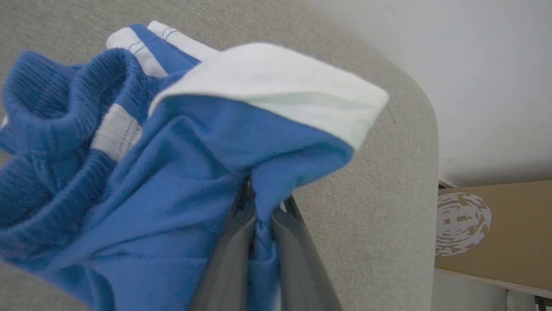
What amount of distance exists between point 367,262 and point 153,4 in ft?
0.89

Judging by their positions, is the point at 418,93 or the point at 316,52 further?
the point at 418,93

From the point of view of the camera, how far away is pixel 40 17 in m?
0.13

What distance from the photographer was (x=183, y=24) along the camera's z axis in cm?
17.4

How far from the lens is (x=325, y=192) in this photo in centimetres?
20.2

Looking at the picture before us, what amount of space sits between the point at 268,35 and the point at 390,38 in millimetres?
279

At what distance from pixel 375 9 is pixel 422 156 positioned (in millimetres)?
232

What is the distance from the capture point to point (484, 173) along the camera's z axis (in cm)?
65.4

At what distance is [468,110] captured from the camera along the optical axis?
0.48 meters

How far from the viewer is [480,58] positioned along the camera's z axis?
0.38m

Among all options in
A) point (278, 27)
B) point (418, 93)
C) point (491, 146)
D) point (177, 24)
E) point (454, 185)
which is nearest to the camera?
point (177, 24)

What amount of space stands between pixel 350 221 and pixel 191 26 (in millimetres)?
208

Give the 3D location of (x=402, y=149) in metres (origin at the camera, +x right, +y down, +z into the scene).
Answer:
(0.144, -0.007, 0.274)

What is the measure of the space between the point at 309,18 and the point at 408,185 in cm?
21.1

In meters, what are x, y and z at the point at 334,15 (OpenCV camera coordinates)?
(0.095, -0.228, 0.380)

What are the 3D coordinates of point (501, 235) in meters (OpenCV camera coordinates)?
(0.537, 0.190, 0.567)

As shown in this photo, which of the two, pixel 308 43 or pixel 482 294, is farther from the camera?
pixel 482 294

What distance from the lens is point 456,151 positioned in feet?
2.00

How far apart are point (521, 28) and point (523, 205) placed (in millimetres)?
439

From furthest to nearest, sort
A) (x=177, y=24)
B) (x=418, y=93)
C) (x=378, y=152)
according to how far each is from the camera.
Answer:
1. (x=418, y=93)
2. (x=378, y=152)
3. (x=177, y=24)

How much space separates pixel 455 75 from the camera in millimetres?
419

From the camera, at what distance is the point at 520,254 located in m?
0.52
